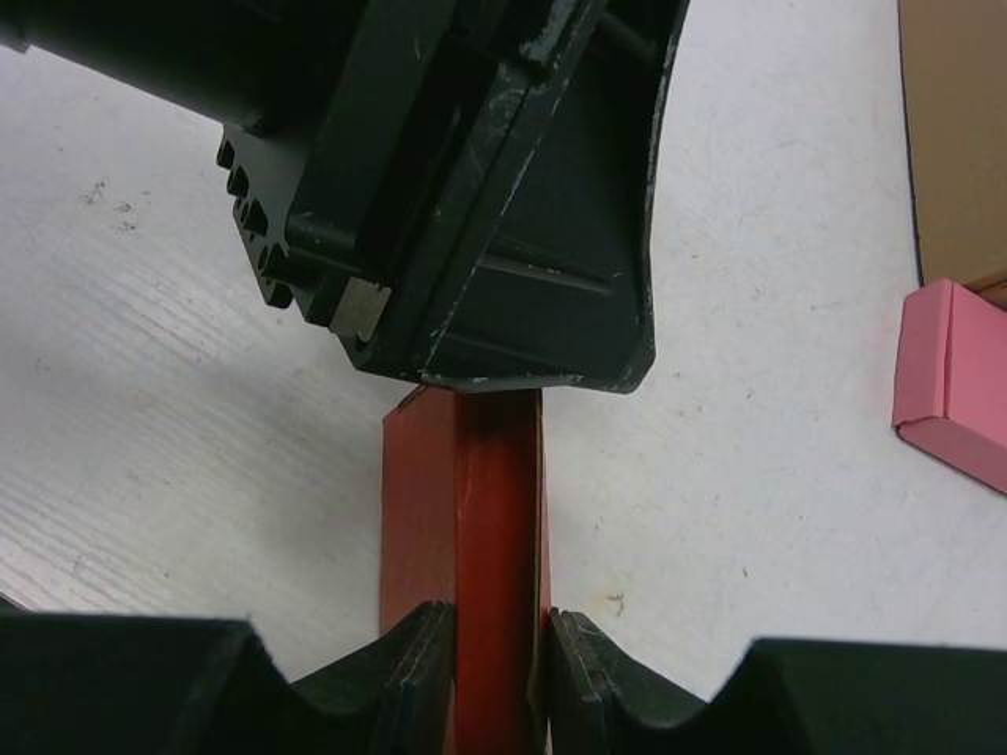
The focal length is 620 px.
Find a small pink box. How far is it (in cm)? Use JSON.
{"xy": [952, 345], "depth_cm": 28.5}
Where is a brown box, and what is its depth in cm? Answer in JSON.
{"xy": [952, 38], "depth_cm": 34.2}
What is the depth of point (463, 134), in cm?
8.6
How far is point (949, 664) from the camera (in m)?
0.035
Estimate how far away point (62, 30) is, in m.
0.077
